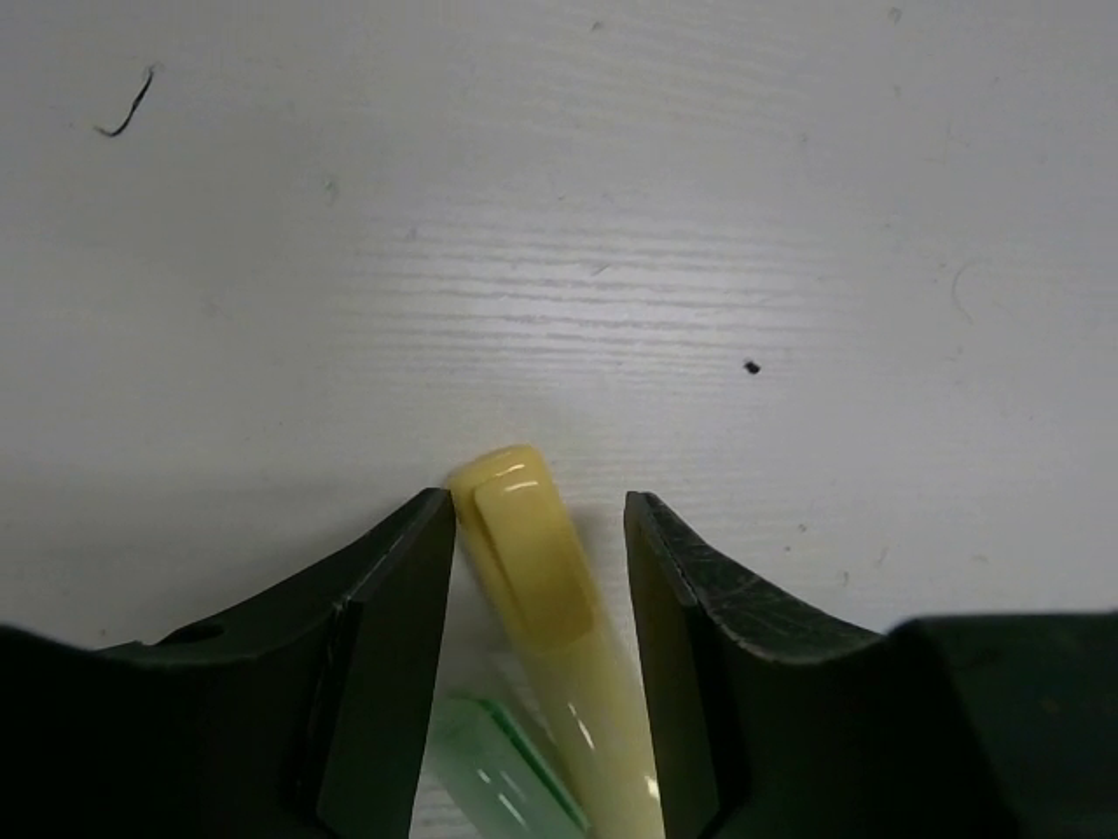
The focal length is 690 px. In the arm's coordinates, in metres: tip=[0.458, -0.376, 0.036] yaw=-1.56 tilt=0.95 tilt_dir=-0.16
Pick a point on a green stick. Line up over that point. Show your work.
Green stick: pixel (509, 789)
Going straight down, the gripper lands at: (530, 501)
Gap right in the image ≈ -0.005 m
Gap up in the image ≈ -0.067 m
Image right, in the arm's axes = (cos(yaw), sin(yaw)) = (cos(-1.56), sin(-1.56)) = (0.011, -1.000)
Image up, in the arm's axes = (-sin(yaw), cos(yaw)) = (1.000, 0.011)
Move = gap right × image right + gap up × image up = -0.005 × (0.011, -1.000) + (-0.067) × (1.000, 0.011) = (-0.067, 0.004) m
Goal = tip + move = (0.458, -0.376) + (-0.067, 0.004) = (0.391, -0.372) m
Length of the move = √((-0.067)² + 0.004²) = 0.067 m
Lined up already (within 0.02 m)? 0.067 ≥ 0.02, so no
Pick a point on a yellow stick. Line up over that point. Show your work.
Yellow stick: pixel (533, 579)
Going straight down, the gripper lands at: (530, 501)
Gap right in the image ≈ 0.001 m
Gap up in the image ≈ -0.018 m
Image right, in the arm's axes = (cos(yaw), sin(yaw)) = (cos(-1.56), sin(-1.56)) = (0.011, -1.000)
Image up, in the arm's axes = (-sin(yaw), cos(yaw)) = (1.000, 0.011)
Move = gap right × image right + gap up × image up = 0.001 × (0.011, -1.000) + (-0.018) × (1.000, 0.011) = (-0.018, -0.001) m
Goal = tip + move = (0.458, -0.376) + (-0.018, -0.001) = (0.440, -0.377) m
Length of the move = √((-0.018)² + (-0.001)²) = 0.018 m
Lined up already (within 0.02 m)? 0.018 < 0.02, so yes
